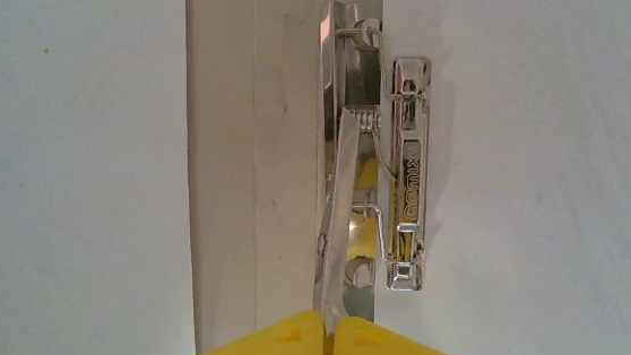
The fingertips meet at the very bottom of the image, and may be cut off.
**How far are you from the flat tan-brown cardboard folder at (x=236, y=119)? Measure from the fingertips. A rough figure will do. Say it as you would aloud.**
Sixty-nine millimetres.

**What is the remaining forward travel for the fingers to reach the thin white rectangular paper sheets at (x=78, y=119)? A rough figure will do. Say it as you would aloud.**
Sixty millimetres.

**Camera view: the thin white rectangular paper sheets at (x=78, y=119) left or right of the gripper?**
Left.

**Along the approach direction, how far is the shiny silver metal spring clip at (x=351, y=162) past the fingertips? A rough figure will do. Say it as you would aloud.**
Forty-two millimetres.

